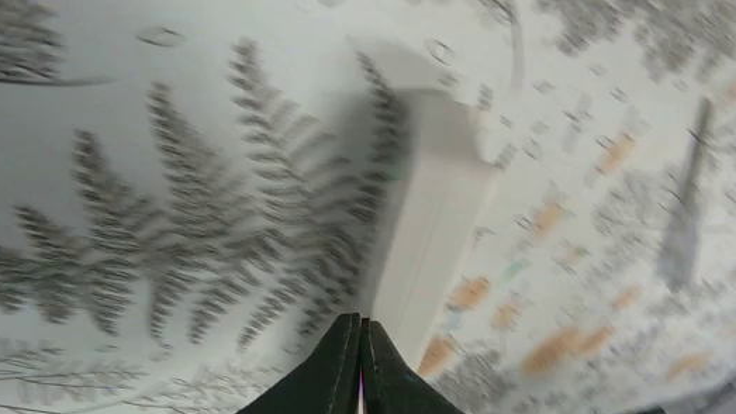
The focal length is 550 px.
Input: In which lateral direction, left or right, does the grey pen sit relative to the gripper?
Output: right
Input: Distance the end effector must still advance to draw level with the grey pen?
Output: 12.2cm
